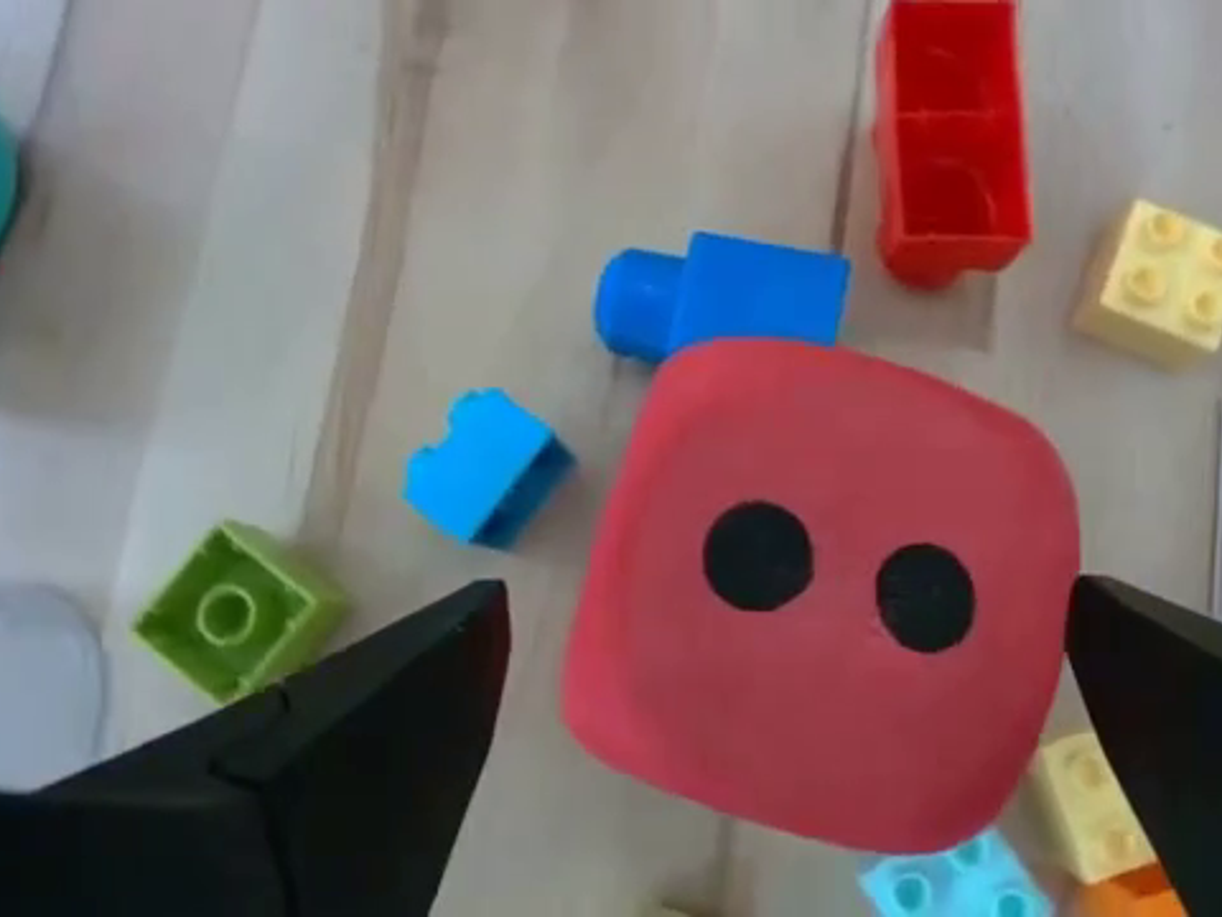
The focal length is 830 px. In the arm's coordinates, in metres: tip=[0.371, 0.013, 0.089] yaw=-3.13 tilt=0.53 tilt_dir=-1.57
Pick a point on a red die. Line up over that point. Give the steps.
Red die: at (821, 597)
Where the gripper would land: (782, 611)
Gap right in the picture ≈ 0.006 m
Gap up in the picture ≈ 0.003 m
Picture right, in the arm's axes = (cos(yaw), sin(yaw)) = (cos(-3.13), sin(-3.13)) = (-1.000, -0.012)
Picture up, in the arm's axes = (-sin(yaw), cos(yaw)) = (0.012, -1.000)
Move = gap right × picture right + gap up × picture up = 0.006 × (-1.000, -0.012) + 0.003 × (0.012, -1.000) = (-0.006, -0.003) m
Goal = tip + move = (0.371, 0.013) + (-0.006, -0.003) = (0.365, 0.010) m
Length of the move = √((-0.006)² + (-0.003)²) = 0.007 m
Lined up to begin with (within 0.02 m)? 0.007 < 0.02, so yes
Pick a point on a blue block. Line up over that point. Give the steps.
Blue block: at (719, 294)
Where the gripper would land: (782, 611)
Gap right in the picture ≈ -0.010 m
Gap up in the picture ≈ 0.073 m
Picture right, in the arm's axes = (cos(yaw), sin(yaw)) = (cos(-3.13), sin(-3.13)) = (-1.000, -0.012)
Picture up, in the arm's axes = (-sin(yaw), cos(yaw)) = (0.012, -1.000)
Move = gap right × picture right + gap up × picture up = -0.010 × (-1.000, -0.012) + 0.073 × (0.012, -1.000) = (0.011, -0.073) m
Goal = tip + move = (0.371, 0.013) + (0.011, -0.073) = (0.382, -0.060) m
Length of the move = √(0.011² + (-0.073)²) = 0.074 m
Lined up to begin with (within 0.02 m)? 0.074 ≥ 0.02, so no
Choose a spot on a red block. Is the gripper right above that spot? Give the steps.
Red block: at (953, 136)
Where the gripper would land: (782, 611)
Gap right in the picture ≈ 0.045 m
Gap up in the picture ≈ 0.111 m
Picture right, in the arm's axes = (cos(yaw), sin(yaw)) = (cos(-3.13), sin(-3.13)) = (-1.000, -0.012)
Picture up, in the arm's axes = (-sin(yaw), cos(yaw)) = (0.012, -1.000)
Move = gap right × picture right + gap up × picture up = 0.045 × (-1.000, -0.012) + 0.111 × (0.012, -1.000) = (-0.044, -0.112) m
Goal = tip + move = (0.371, 0.013) + (-0.044, -0.112) = (0.327, -0.099) m
Length of the move = √((-0.044)² + (-0.112)²) = 0.120 m
Lined up (within 0.02 m)? 0.120 ≥ 0.02, so no
